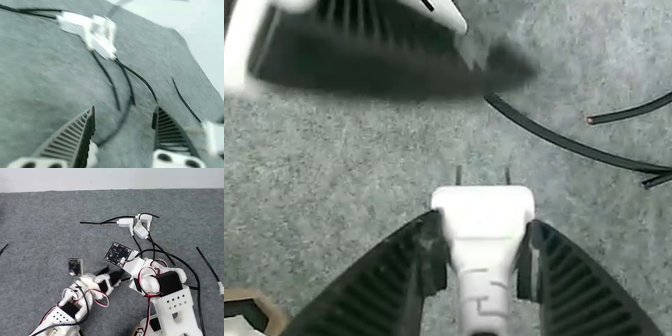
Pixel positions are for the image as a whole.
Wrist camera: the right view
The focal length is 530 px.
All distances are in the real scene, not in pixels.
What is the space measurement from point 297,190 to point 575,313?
17.3 cm

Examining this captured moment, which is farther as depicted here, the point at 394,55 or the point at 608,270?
the point at 608,270

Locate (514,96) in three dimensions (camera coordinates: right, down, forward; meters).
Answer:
(0.032, -0.034, 0.251)

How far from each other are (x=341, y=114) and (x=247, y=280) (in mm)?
84

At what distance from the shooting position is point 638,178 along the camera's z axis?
0.273 meters

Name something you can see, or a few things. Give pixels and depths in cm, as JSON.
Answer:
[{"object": "white two-prong plug", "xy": [483, 262], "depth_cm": 12.6}]

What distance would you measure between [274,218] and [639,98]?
0.184 m

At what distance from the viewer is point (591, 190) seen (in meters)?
0.269

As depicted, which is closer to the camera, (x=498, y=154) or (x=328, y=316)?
(x=328, y=316)

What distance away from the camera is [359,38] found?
0.103 metres

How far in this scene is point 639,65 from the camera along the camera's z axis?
260 millimetres

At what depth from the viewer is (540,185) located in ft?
0.863

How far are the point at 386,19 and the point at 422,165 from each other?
0.465ft

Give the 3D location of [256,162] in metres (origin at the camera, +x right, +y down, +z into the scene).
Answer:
(-0.082, -0.003, 0.241)

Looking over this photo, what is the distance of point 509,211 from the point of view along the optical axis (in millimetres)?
132

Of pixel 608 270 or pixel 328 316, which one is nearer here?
pixel 328 316

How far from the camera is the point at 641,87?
263mm

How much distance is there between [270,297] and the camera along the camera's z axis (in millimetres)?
251
